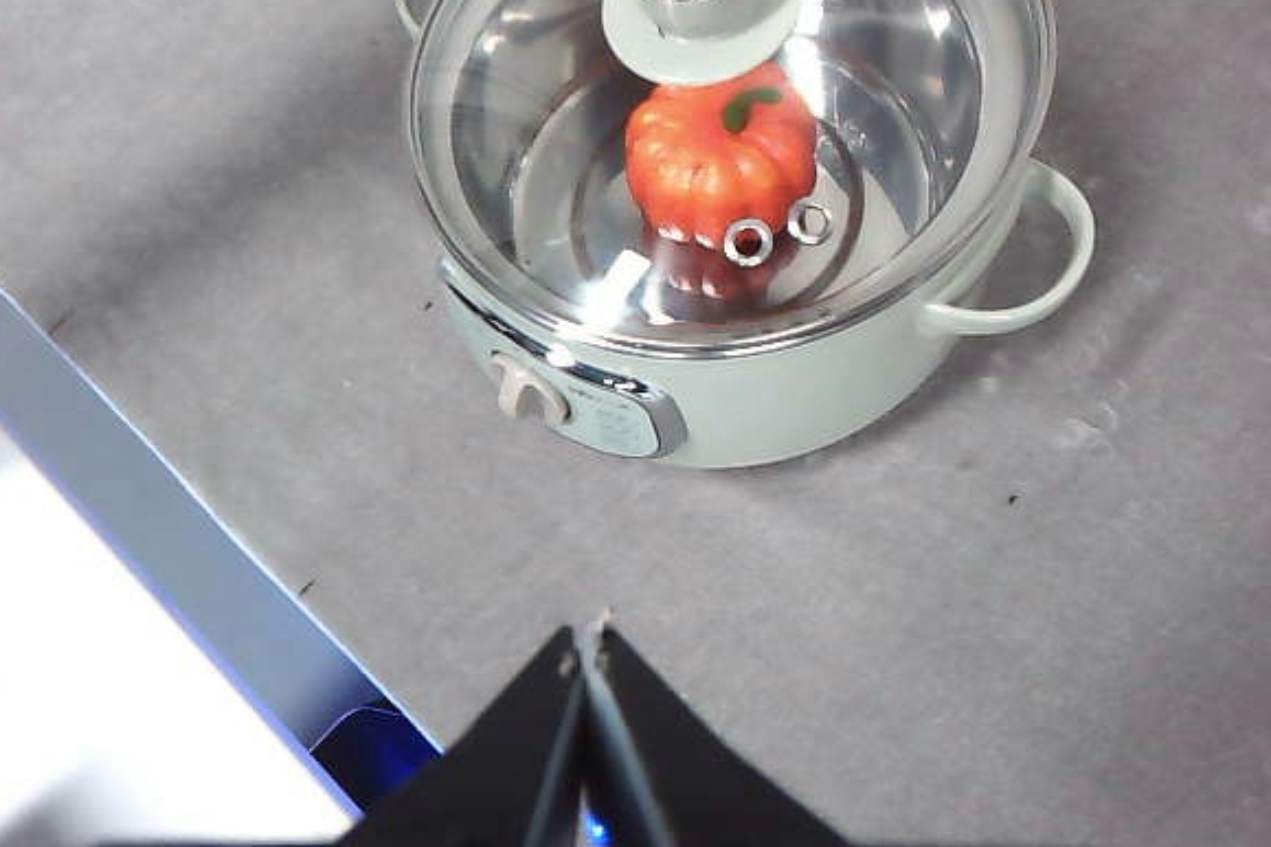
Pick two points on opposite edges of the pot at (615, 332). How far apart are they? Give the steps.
Physical size ≈ 24.3 cm
Edge pixels: (426, 201), (1085, 201)
Size in the image = 1085 − 426 = 659 px
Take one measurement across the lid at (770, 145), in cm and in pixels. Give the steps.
Physical size ≈ 23.1 cm
Edge pixels: (413, 145), (1030, 145)
Size in the image = 1030 − 413 = 617 px
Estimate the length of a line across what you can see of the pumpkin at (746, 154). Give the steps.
Physical size ≈ 8.0 cm
Edge pixels: (627, 180), (814, 140)
Size in the image = √((814 − 627)² + (180 − 140)²) = 191 px
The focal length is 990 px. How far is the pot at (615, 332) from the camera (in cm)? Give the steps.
Depth = focal length × physical size ÷ size in the image = 990 × 24.3 ÷ 659 = 36.5 cm
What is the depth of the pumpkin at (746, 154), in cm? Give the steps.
Depth = focal length × physical size ÷ size in the image = 990 × 8.0 ÷ 191 = 41.5 cm
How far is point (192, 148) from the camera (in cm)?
58.5
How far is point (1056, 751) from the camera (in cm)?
40.4
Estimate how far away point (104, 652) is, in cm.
48.2
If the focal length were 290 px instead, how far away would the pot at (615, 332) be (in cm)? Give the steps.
Depth = focal length × physical size ÷ size in the image = 290 × 24.3 ÷ 659 = 10.7 cm
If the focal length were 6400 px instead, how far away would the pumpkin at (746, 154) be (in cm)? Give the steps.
Depth = focal length × physical size ÷ size in the image = 6400 × 8.0 ÷ 191 = 268.1 cm
